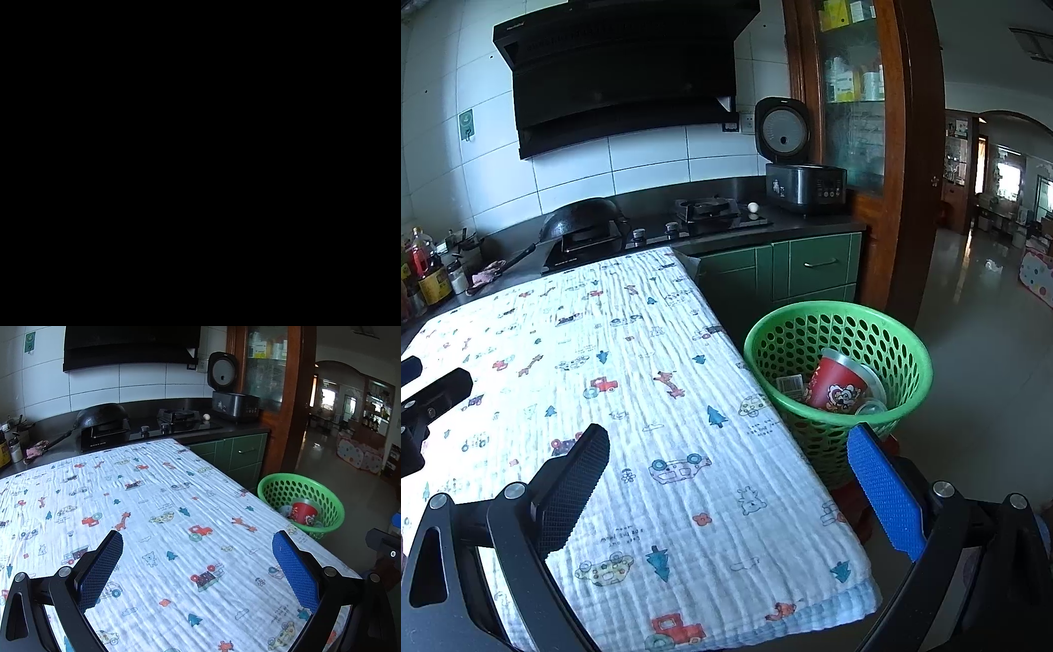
depth reading for the printed cloth at (148, 526) (centimeters):
32
depth at the point at (347, 441) (centimeters):
286
nearer item, the point at (111, 342) vs the point at (322, 413):
point at (111, 342)
the printed cloth at (148, 526) / the point at (91, 446) distance (centimeters):
57
the point at (187, 339) depth from viewpoint (centimeters):
94
estimated depth of the point at (160, 629) (centimeters):
17
